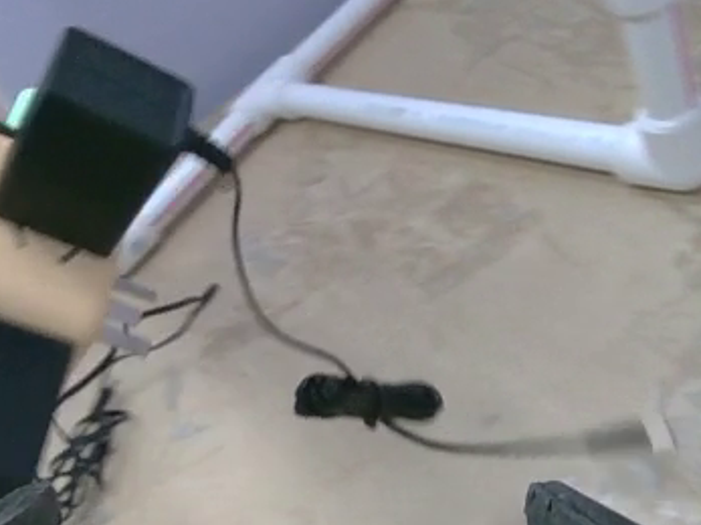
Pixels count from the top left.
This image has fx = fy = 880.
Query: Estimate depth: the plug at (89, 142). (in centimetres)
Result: 21
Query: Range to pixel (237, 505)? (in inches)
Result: 18
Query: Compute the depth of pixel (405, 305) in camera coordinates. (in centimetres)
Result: 50
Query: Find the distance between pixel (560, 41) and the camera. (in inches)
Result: 25
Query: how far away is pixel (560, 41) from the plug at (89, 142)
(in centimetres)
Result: 48
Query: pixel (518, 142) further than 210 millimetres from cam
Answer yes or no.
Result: yes
